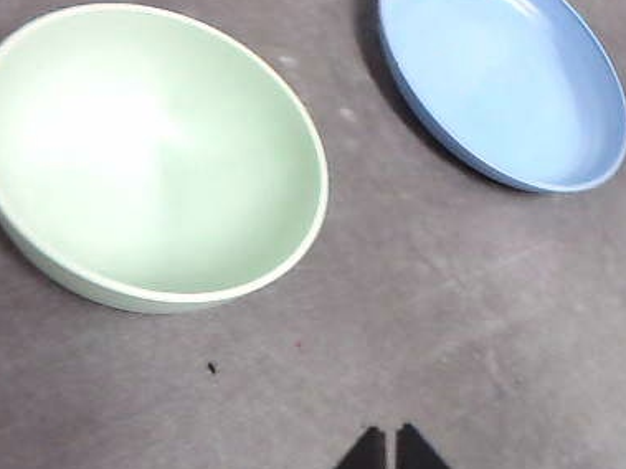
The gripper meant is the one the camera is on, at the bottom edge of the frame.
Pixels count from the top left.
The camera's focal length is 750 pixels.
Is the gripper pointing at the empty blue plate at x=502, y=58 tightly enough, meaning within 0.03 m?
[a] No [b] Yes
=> [a]
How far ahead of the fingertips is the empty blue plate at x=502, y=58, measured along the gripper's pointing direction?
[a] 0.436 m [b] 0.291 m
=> [a]
